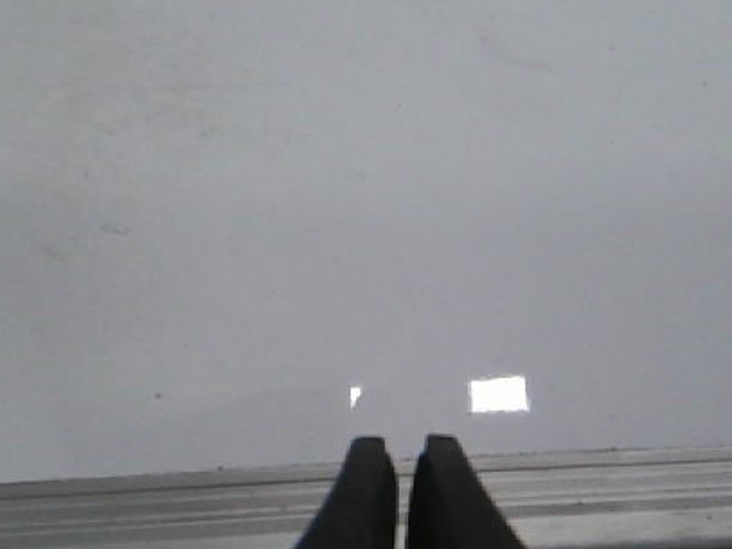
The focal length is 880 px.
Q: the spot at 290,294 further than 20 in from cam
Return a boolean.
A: false
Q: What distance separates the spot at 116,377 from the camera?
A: about 6.9 in
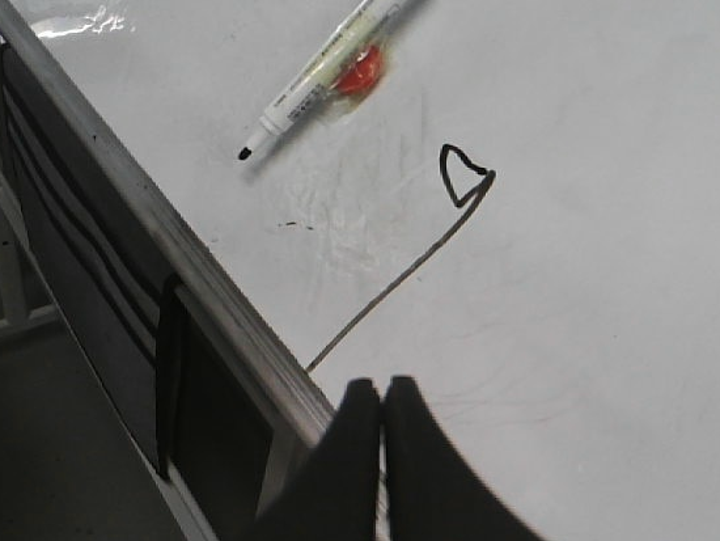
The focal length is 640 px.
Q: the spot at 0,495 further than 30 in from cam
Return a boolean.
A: true
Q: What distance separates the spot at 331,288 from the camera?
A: about 12.1 in
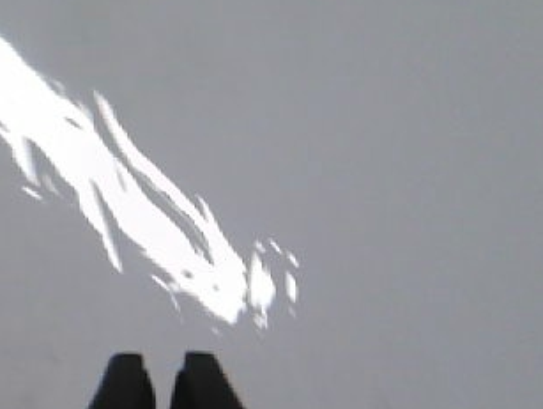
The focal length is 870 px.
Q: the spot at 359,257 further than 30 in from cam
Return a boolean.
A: false
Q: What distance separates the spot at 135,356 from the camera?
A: about 4.3 in
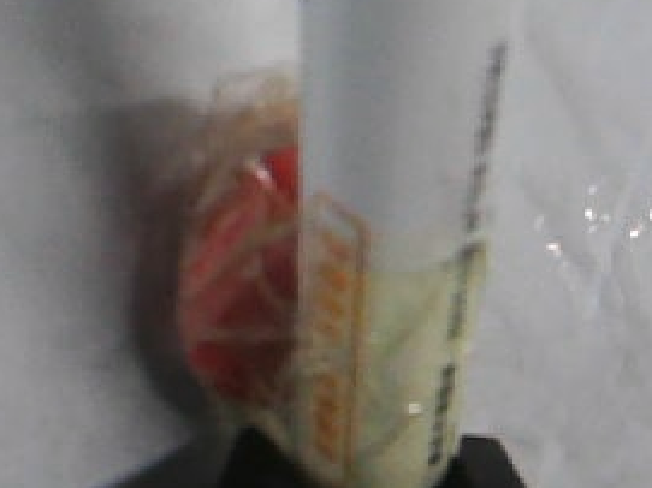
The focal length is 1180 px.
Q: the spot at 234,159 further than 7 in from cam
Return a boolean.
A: false
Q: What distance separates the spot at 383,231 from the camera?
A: about 3.2 in
